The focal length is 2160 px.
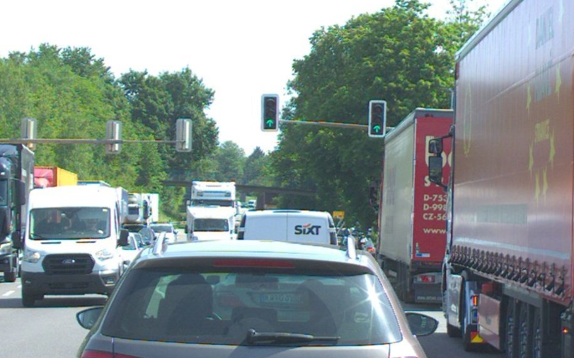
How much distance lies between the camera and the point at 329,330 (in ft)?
29.9

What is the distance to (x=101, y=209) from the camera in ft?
150

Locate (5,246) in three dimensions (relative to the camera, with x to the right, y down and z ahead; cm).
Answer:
(-785, 188, 6022)

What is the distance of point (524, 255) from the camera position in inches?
890

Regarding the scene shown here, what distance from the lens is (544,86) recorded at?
20974 millimetres

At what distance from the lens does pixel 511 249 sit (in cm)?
2381

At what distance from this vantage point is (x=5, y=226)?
198 ft

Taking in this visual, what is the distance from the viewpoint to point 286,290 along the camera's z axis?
9201 millimetres

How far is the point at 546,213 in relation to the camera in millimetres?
20364

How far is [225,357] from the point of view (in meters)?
9.11
